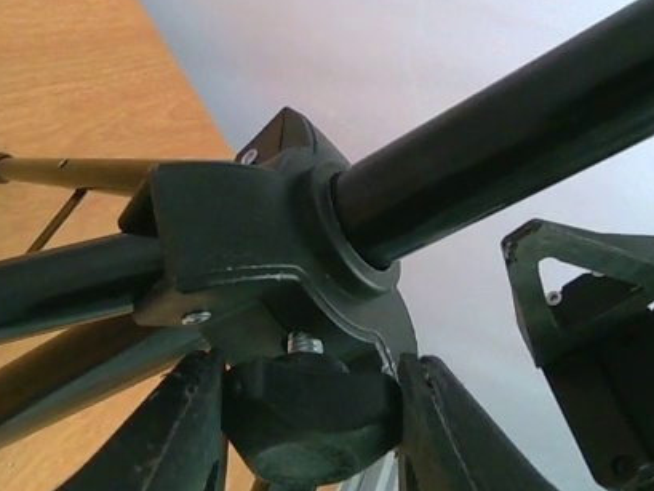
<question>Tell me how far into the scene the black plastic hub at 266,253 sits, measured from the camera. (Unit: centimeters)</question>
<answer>Its depth is about 9.5 cm.</answer>
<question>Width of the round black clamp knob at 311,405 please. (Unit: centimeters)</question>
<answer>Something like 1.8 cm.</answer>
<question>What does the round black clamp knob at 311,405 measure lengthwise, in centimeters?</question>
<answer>2.5 cm end to end.</answer>
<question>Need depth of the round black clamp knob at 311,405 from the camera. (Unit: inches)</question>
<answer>The camera is 3.3 in from the round black clamp knob at 311,405.</answer>
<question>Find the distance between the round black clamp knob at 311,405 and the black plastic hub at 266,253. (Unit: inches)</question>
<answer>About 0.9 in.</answer>
